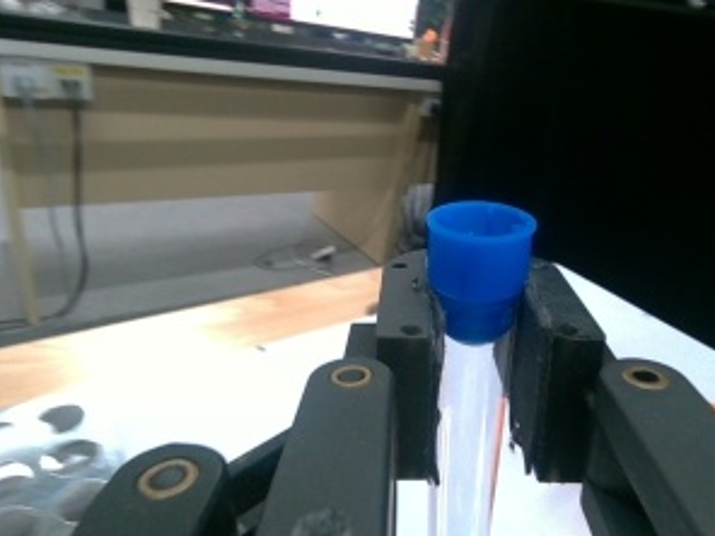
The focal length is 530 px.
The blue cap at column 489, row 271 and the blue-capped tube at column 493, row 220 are 1.4 centimetres apart.
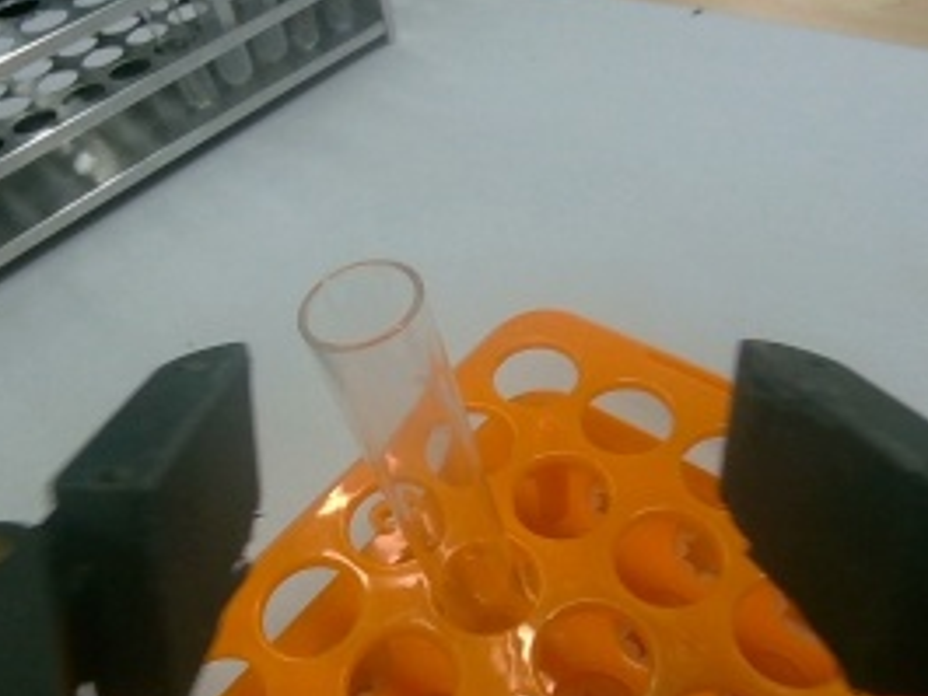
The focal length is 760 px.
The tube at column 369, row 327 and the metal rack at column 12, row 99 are 27.6 centimetres apart.
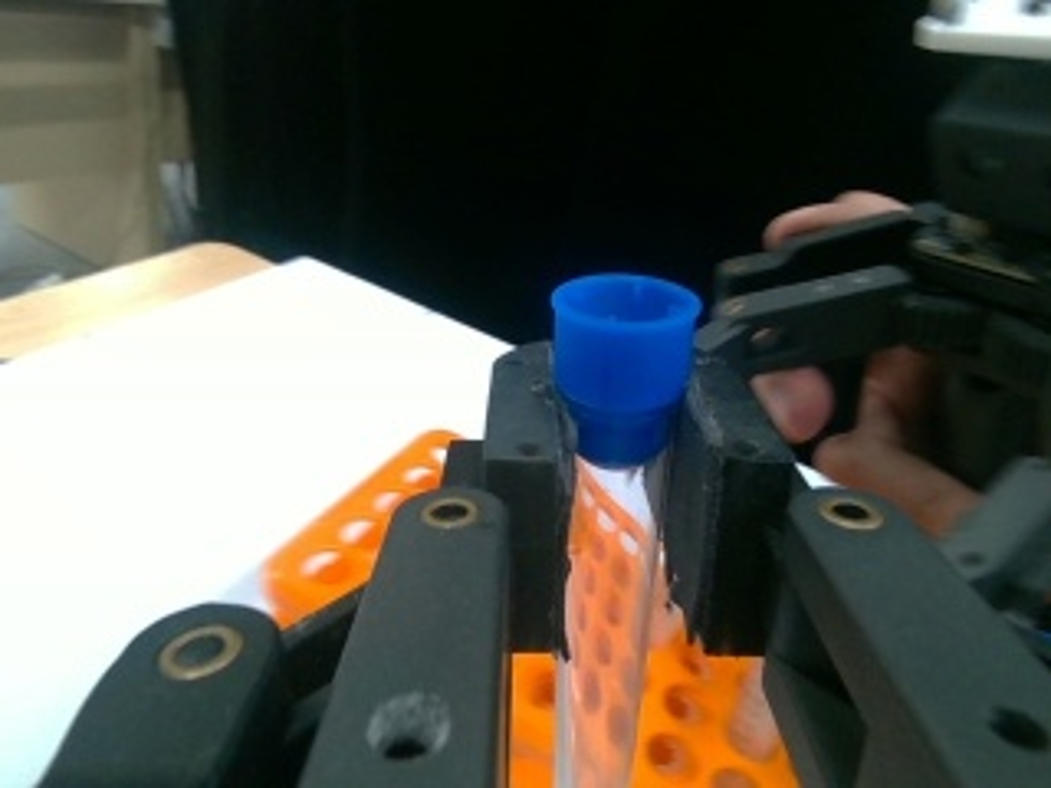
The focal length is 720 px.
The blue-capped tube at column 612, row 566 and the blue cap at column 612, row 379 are 2.6 centimetres apart.
